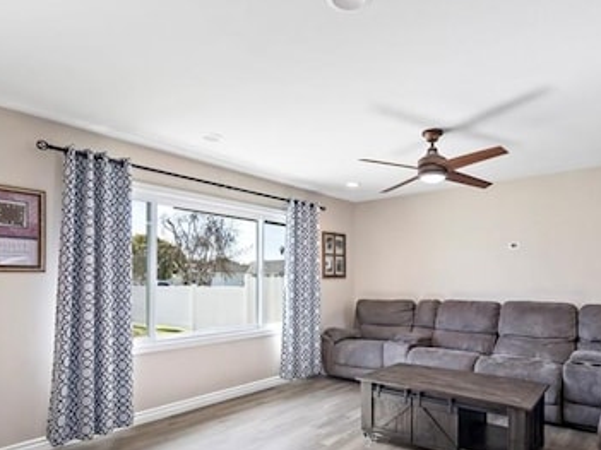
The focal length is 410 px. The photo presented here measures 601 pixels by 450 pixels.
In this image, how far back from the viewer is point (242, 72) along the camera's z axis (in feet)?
8.55

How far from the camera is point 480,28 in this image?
197cm

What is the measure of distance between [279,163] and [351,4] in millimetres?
2583

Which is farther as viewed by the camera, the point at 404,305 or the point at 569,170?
the point at 404,305

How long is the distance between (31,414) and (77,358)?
49cm

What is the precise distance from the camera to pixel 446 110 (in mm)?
2882

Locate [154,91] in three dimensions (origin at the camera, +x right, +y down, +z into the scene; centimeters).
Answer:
(-89, -82, 295)

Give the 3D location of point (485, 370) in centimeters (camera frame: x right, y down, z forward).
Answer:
(178, 140, 357)

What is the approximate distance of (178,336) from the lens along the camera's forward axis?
13.5 feet

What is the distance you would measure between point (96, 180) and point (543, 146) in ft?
12.3

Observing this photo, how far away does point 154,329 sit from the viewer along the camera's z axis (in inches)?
157

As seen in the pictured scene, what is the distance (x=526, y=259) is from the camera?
14.6 feet

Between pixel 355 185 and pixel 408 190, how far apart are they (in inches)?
30.3

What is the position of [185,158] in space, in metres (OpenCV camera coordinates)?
(-1.05, -0.60, 4.31)

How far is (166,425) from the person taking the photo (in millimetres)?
3640

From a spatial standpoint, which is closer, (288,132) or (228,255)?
(288,132)

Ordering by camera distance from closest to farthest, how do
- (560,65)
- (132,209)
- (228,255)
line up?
(560,65) < (132,209) < (228,255)

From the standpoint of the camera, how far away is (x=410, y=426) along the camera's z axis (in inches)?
112

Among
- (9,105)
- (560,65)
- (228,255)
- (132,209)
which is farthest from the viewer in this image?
(228,255)

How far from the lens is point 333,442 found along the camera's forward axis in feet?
10.0

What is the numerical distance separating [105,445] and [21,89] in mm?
2558

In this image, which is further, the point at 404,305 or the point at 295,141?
the point at 404,305

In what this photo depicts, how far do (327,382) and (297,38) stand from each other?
396 cm
